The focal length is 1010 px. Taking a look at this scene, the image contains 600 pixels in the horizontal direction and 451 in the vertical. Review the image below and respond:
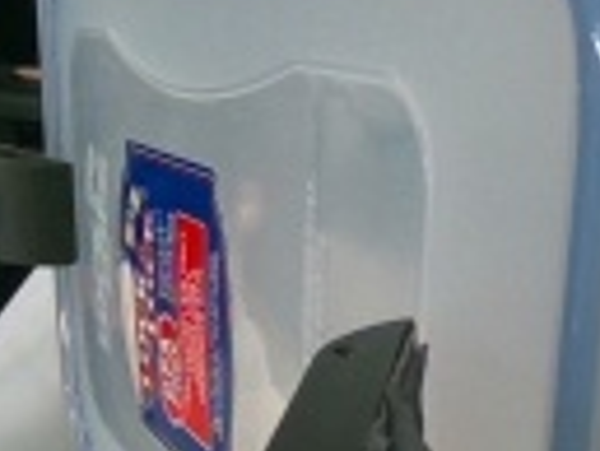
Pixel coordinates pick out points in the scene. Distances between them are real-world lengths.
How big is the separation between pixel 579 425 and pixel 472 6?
0.129ft

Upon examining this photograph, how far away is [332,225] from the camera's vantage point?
13.4 cm

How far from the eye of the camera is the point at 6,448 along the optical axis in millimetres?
462

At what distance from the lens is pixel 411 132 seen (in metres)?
0.105

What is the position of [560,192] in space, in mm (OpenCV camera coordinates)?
(22, -3, 82)

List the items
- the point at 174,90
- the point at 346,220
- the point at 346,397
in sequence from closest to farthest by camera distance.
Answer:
1. the point at 346,397
2. the point at 346,220
3. the point at 174,90

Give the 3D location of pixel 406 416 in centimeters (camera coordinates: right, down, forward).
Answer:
(0.9, 1.6, 8.6)

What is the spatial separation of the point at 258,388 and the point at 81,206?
8.8 centimetres

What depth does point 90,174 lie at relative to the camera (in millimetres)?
238

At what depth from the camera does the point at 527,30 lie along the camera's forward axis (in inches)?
3.40

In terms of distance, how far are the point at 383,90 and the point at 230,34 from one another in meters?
0.060

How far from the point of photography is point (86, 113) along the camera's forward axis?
9.41 inches

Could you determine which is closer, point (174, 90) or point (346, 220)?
point (346, 220)

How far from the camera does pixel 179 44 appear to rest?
0.187 m

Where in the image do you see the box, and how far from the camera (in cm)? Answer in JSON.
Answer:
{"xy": [309, 165], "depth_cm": 13.9}

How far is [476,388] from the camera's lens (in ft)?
0.307

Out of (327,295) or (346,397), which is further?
(327,295)

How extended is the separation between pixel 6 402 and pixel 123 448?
26.1cm
